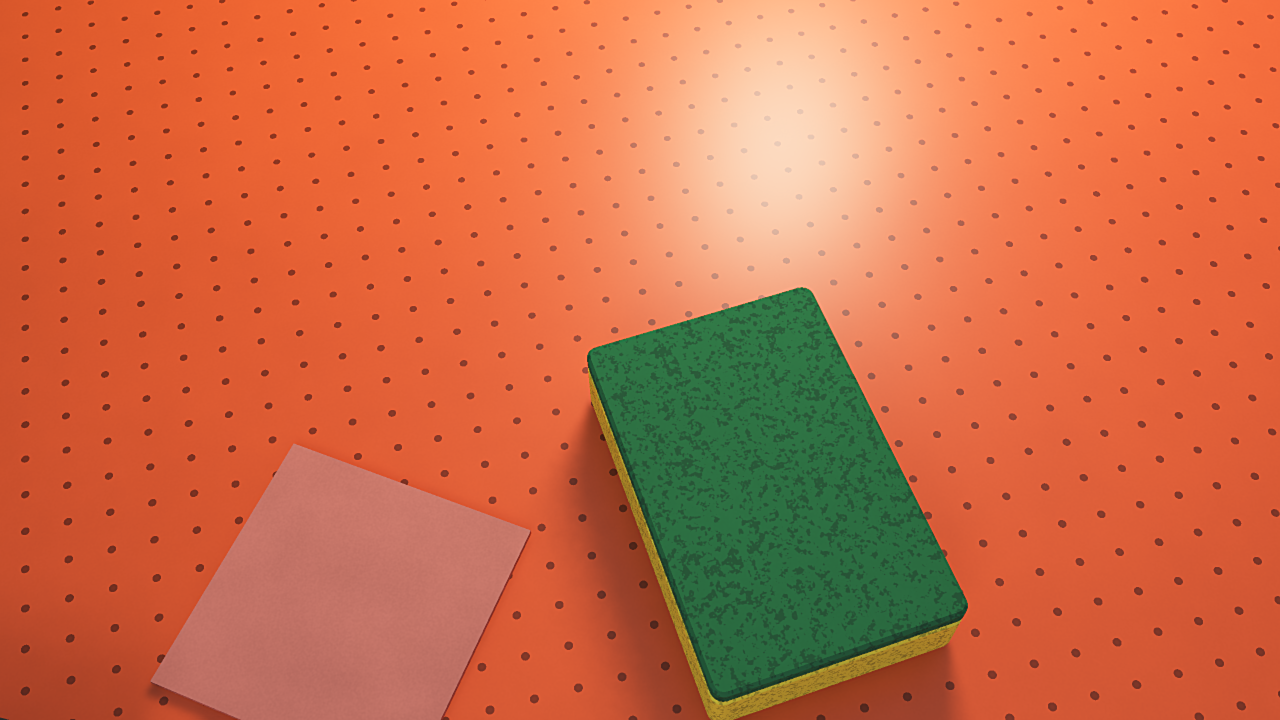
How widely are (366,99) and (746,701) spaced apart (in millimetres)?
259

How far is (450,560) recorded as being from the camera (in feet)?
1.213

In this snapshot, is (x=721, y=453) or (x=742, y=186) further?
(x=742, y=186)

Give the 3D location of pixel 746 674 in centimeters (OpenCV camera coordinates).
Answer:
(2.7, 8.0, 32.6)

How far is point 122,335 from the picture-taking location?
414mm

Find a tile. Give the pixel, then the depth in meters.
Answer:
(343, 600), 0.364 meters

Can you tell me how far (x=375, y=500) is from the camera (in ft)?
1.247

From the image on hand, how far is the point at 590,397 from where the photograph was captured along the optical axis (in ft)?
1.312

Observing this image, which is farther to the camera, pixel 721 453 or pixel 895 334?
pixel 895 334

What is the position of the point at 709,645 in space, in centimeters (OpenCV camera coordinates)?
(1.8, 7.3, 33.0)

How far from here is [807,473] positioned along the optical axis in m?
0.356

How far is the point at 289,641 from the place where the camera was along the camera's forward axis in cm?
35.8

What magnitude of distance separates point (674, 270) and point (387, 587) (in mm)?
139

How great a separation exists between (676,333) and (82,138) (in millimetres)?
235

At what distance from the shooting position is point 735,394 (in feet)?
1.211

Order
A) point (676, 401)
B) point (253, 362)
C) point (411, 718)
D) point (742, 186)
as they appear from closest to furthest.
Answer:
point (411, 718)
point (676, 401)
point (253, 362)
point (742, 186)

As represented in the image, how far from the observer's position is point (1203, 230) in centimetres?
43.0

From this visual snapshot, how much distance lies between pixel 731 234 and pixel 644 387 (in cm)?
8.5
